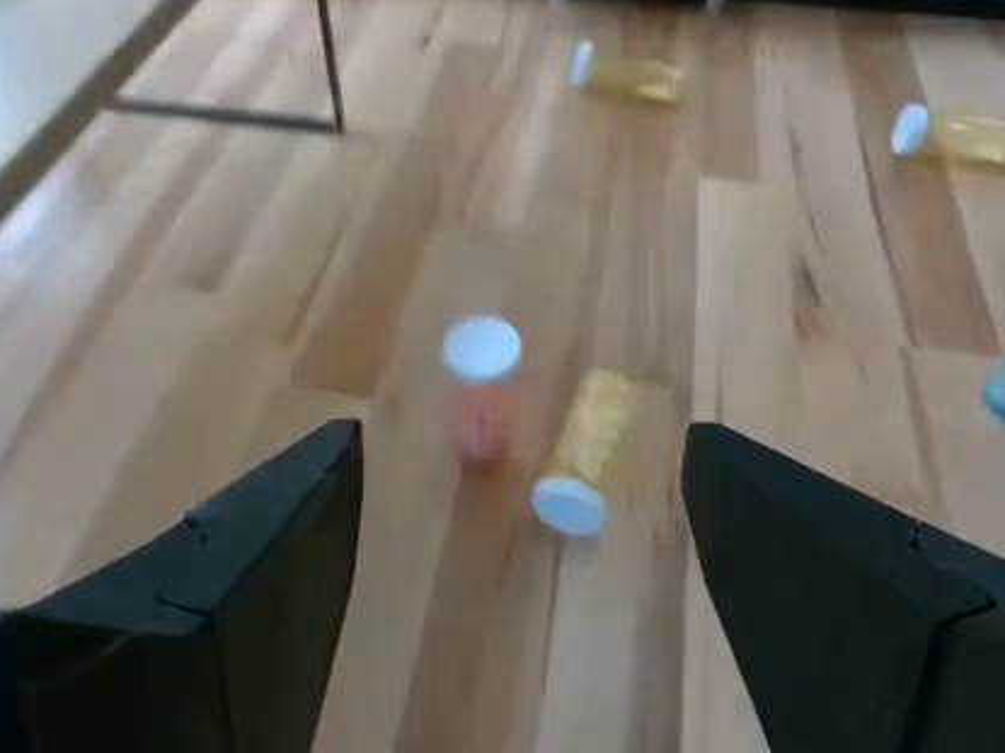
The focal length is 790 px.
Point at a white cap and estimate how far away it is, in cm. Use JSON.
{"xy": [567, 502], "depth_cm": 27.6}
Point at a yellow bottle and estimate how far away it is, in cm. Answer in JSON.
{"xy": [965, 139], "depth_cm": 41.6}
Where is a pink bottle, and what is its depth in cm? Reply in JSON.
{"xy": [480, 349], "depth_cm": 26.8}
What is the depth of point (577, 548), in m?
0.285
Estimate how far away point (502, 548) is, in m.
0.286
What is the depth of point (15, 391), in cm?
33.5
